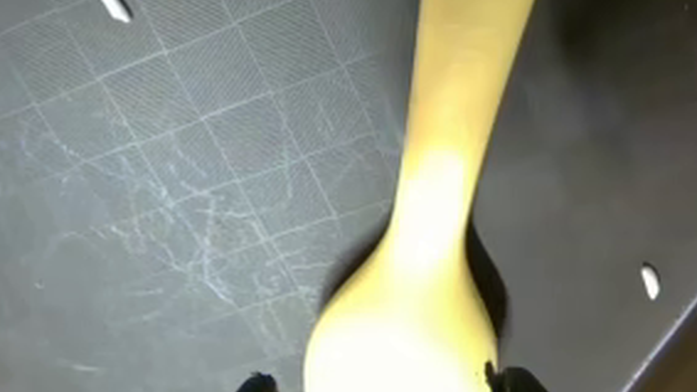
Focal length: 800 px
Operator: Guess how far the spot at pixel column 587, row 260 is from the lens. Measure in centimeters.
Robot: roughly 13.8 centimeters
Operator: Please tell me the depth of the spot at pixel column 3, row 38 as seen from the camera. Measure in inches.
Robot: roughly 5.0 inches
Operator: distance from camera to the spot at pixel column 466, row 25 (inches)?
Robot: roughly 4.3 inches
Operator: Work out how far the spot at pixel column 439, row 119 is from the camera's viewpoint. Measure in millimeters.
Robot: roughly 121 millimeters
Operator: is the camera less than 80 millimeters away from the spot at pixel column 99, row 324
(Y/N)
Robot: N
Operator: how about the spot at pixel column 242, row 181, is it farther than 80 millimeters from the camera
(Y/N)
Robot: Y
